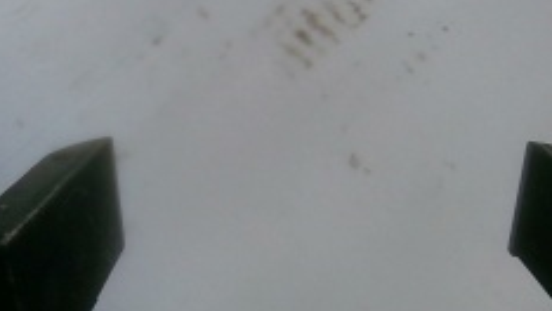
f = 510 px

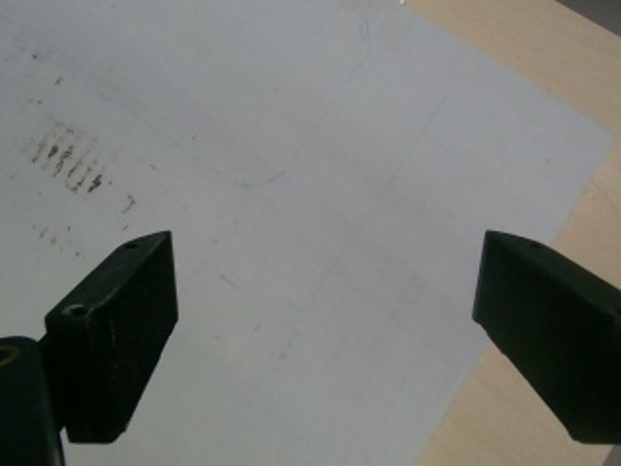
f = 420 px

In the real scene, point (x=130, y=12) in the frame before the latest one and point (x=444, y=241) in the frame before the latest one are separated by 23 cm, point to point.
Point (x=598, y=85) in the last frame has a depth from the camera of 37 cm.
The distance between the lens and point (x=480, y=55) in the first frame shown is 31 cm.
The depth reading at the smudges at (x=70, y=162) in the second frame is 32 cm.
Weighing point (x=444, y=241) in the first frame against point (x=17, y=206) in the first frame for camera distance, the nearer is point (x=17, y=206) in the first frame.
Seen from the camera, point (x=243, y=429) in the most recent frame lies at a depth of 30 cm.
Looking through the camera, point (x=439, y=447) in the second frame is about 31 cm away.
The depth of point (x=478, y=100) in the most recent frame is 34 cm.
